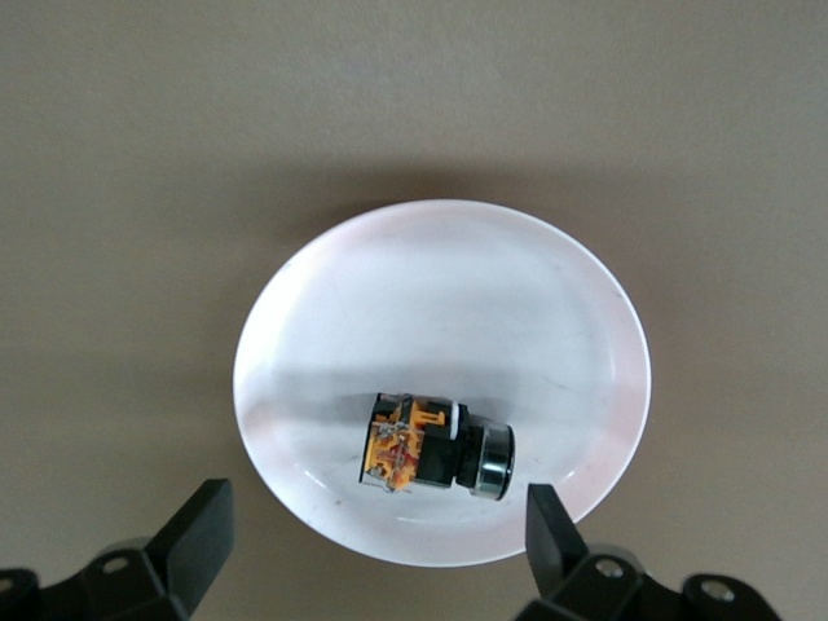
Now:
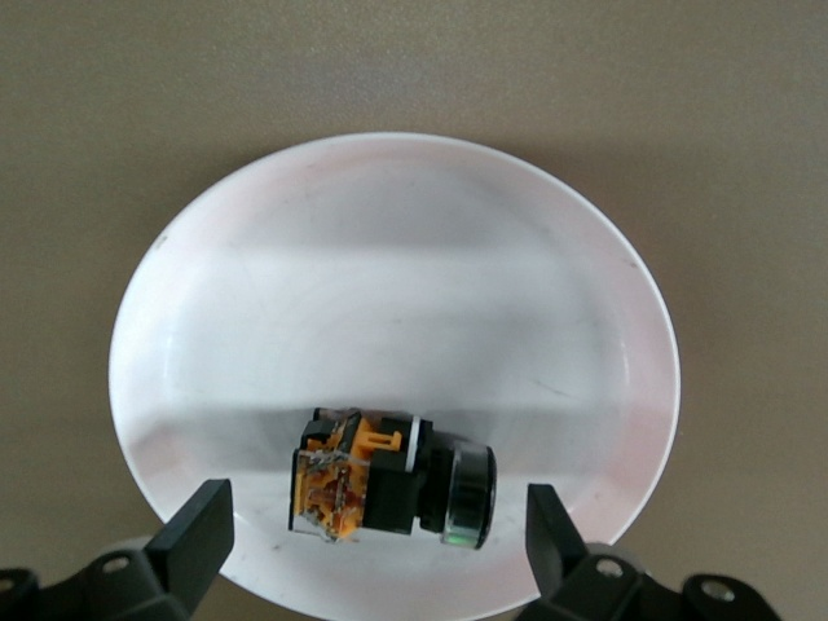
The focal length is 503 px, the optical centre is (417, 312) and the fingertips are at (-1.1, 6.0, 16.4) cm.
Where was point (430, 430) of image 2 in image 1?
[466, 411]
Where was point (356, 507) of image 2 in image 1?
[411, 466]
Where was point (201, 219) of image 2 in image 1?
[312, 253]
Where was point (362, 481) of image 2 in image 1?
[418, 446]
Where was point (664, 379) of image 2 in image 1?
[639, 380]
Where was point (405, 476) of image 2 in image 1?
[450, 442]
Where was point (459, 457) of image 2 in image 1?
[488, 432]
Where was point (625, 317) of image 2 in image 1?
[612, 332]
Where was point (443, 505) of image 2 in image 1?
[475, 466]
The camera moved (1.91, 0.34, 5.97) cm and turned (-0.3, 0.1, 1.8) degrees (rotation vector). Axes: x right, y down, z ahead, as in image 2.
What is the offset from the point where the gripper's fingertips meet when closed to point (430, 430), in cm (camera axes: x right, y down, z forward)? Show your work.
Match in image 1: (466, 411)
Lens distortion: small
With the camera's turn undone = (466, 411) rotated by (0.3, -0.1, -1.8) degrees = (468, 407)
Shift in x = 468 - 430 = 38 px
Pixels from centre = 468 - 417 = 51 px
Depth = (focal length × move right - pixels from centre × move ahead) / shift = (503 × 1.91 - 51 × 5.97) / 38 = (960.73 - 304.47) / 38 = 656.26 / 38 = 17.3 cm
Right of the camera = (x - centre x) × depth / focal length = (430 - 417) × 17.3 / 503 = 0.4 cm
Down from the camera = (y - centre y) × depth / focal length = (430 - 312) × 17.3 / 503 = 4.1 cm
Offset = (right, down, depth) - fingertips = (0.4, 4.1, 17.3) - (-1.1, 6.0, 16.4) = (1.5, -1.9, 0.9) cm
Would closing now pinch that exact spot? maybe
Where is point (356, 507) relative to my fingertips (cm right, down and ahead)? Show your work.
Match in image 1: (411, 466)
Lens distortion: small
With the camera's turn undone = (411, 466) rotated by (0.3, -0.1, -1.8) degrees = (415, 463)
Shift in x = 415 - 356 = 59 px
Pixels from centre = 415 - 417 = -2 px
Depth = (focal length × move right - pixels from centre × move ahead) / shift = (503 × 1.91 - (-2) × 5.97) / 59 = (960.73 - (-11.94)) / 59 = 972.67 / 59 = 16.5 cm
Right of the camera = (x - centre x) × depth / focal length = (356 - 417) × 16.5 / 503 = -2.0 cm
Down from the camera = (y - centre y) × depth / focal length = (507 - 312) × 16.5 / 503 = 6.4 cm
Offset = (right, down, depth) - fingertips = (-2.0, 6.4, 16.5) - (-1.1, 6.0, 16.4) = (-0.9, 0.4, 0.1) cm
Would closing now pinch that exact spot? yes
